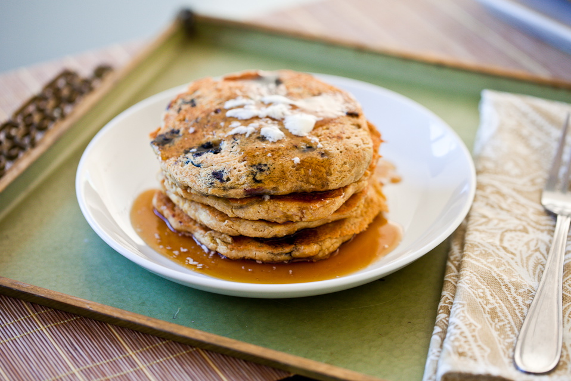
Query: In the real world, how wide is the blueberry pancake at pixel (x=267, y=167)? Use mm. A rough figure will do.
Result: 119mm, roughly.
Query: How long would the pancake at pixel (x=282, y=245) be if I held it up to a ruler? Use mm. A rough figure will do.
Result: Maybe 101mm.
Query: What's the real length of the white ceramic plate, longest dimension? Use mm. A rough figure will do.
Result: Around 230mm, longest side.
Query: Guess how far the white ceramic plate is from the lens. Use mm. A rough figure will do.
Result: The depth is 454mm.
